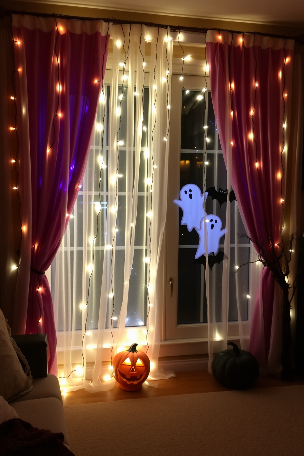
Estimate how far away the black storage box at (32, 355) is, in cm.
226.0
